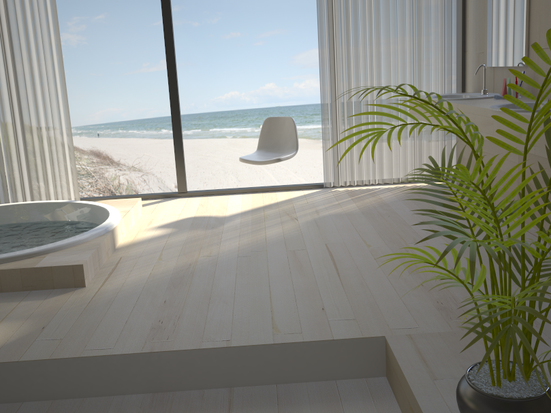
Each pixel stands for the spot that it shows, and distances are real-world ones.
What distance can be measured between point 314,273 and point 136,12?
42.1ft

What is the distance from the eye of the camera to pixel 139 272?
332cm

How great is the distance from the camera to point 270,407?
7.38ft

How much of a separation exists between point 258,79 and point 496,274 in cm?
1274

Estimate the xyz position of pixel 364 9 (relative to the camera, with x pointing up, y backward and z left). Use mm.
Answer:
(1605, -4854, -725)

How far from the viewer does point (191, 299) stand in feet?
9.48

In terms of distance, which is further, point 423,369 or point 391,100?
point 391,100

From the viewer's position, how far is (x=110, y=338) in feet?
8.23

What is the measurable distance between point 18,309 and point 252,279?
113cm

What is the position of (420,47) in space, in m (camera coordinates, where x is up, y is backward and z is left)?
(1.32, -4.94, -1.20)

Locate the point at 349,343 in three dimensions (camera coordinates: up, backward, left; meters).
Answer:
(-0.54, -2.38, -0.29)

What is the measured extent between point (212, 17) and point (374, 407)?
13775 millimetres

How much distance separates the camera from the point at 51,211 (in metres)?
4.58

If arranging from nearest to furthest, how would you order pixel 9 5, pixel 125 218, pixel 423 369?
pixel 423 369 → pixel 125 218 → pixel 9 5

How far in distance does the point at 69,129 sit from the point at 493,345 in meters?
4.39

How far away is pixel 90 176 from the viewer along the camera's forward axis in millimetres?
14753

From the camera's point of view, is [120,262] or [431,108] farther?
[120,262]

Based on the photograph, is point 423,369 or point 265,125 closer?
point 423,369

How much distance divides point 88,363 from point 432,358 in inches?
51.3

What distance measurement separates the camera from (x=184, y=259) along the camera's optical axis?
351 cm

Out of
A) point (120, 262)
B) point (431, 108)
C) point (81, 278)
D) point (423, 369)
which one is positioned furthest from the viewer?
point (120, 262)

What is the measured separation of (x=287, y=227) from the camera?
4.07m

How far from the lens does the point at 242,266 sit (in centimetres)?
332
